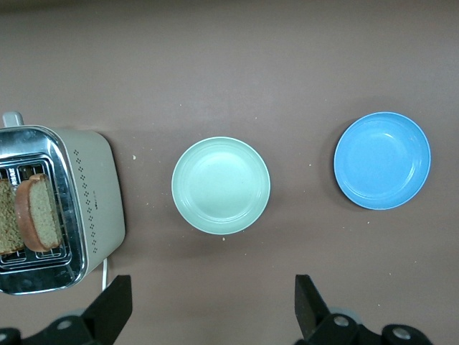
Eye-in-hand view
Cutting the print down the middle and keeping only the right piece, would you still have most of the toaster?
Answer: no
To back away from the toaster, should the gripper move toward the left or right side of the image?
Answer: right
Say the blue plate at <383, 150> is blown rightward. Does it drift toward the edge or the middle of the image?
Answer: the edge
